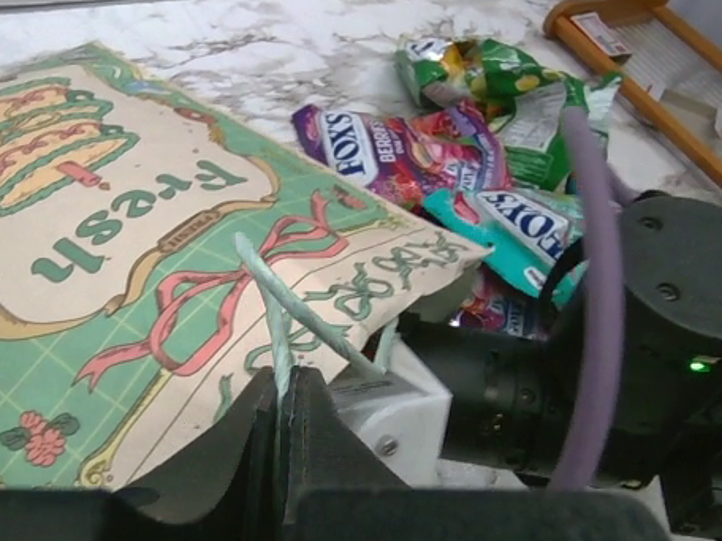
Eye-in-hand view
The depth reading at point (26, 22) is 20 inches.
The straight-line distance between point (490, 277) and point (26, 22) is 17 inches.
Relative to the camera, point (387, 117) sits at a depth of 20 inches.
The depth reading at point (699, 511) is 9 inches.
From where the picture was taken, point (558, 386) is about 9 inches away.
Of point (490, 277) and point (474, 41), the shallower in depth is point (490, 277).
